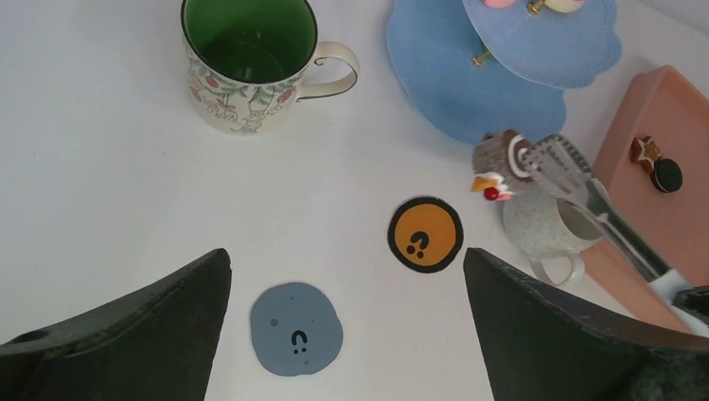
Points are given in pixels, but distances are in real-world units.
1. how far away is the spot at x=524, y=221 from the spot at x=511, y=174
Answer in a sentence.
The actual distance between the spot at x=511, y=174 and the spot at x=524, y=221 is close to 10.7 cm.
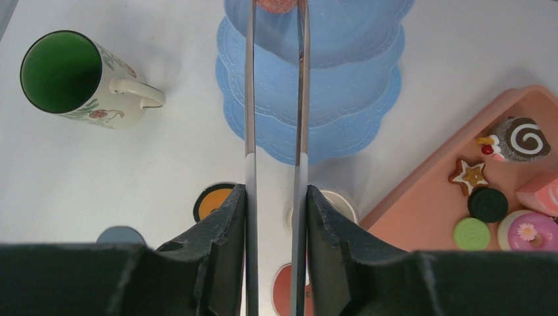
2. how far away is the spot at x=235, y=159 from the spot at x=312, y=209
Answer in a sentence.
The actual distance between the spot at x=312, y=209 and the spot at x=235, y=159 is close to 32.2 cm.
